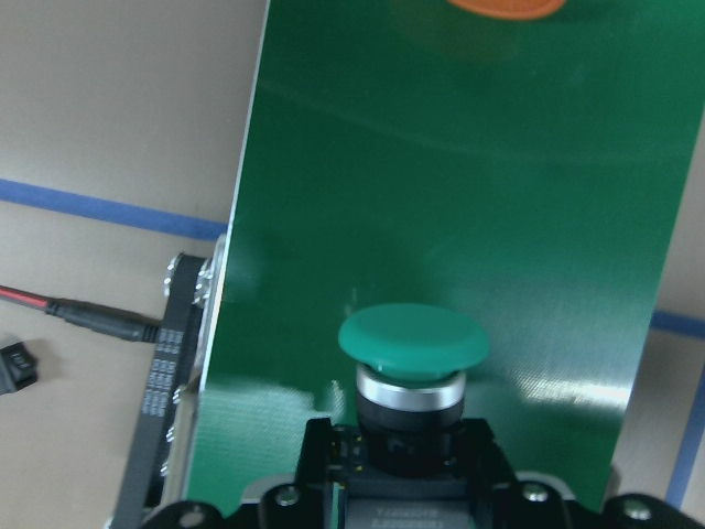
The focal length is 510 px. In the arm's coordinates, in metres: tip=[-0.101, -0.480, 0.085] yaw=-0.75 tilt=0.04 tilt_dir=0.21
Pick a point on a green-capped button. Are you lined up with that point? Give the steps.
Green-capped button: at (410, 342)
Going straight down, the gripper lands at: (395, 449)
Gap right in the image ≈ 0.003 m
Gap up in the image ≈ 0.037 m
Image right, in the arm's axes = (cos(yaw), sin(yaw)) = (cos(-0.75), sin(-0.75)) = (0.732, -0.682)
Image up, in the arm's axes = (-sin(yaw), cos(yaw)) = (0.682, 0.732)
Move = gap right × image right + gap up × image up = 0.003 × (0.732, -0.682) + 0.037 × (0.682, 0.732) = (0.027, 0.025) m
Goal = tip + move = (-0.101, -0.480) + (0.027, 0.025) = (-0.074, -0.455) m
Distance to move = √(0.027² + 0.025²) = 0.037 m
Lined up (within 0.02 m)? 0.037 ≥ 0.02, so no
